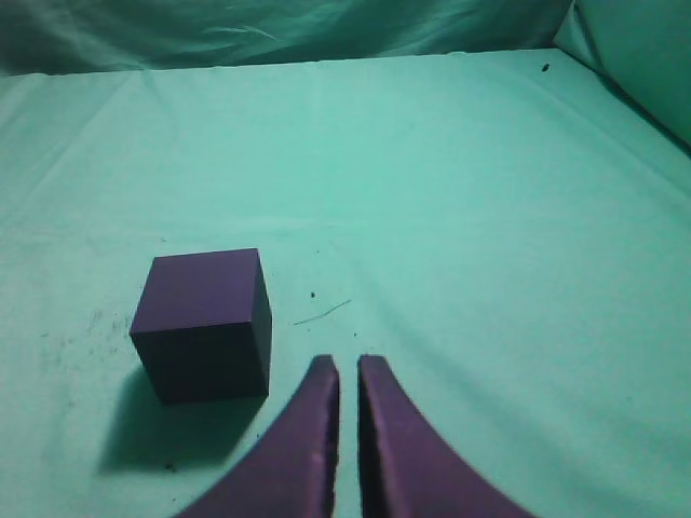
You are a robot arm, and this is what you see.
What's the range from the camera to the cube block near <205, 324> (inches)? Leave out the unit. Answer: 9.5
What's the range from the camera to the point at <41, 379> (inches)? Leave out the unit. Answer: 11.4
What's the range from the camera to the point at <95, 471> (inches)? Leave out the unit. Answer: 9.7
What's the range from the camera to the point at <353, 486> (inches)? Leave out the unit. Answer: 9.1
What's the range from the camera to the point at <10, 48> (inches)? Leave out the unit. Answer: 25.4
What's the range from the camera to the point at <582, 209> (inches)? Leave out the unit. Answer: 14.8
